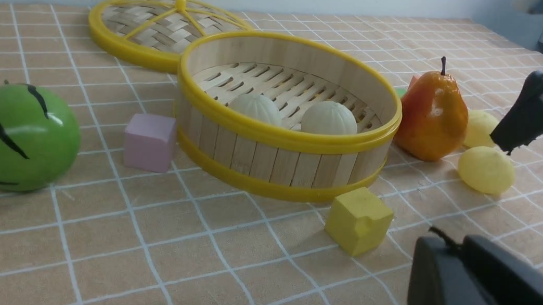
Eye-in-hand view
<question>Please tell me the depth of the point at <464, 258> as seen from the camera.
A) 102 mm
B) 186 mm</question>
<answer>A) 102 mm</answer>
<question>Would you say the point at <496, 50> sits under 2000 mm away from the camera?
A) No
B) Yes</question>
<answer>B) Yes</answer>
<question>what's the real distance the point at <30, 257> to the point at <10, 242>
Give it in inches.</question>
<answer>0.8 in</answer>
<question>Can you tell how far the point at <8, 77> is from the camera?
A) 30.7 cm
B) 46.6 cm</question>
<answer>B) 46.6 cm</answer>
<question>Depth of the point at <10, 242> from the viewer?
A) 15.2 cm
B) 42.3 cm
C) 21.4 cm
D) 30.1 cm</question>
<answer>D) 30.1 cm</answer>
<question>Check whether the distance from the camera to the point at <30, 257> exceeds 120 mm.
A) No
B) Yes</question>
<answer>B) Yes</answer>
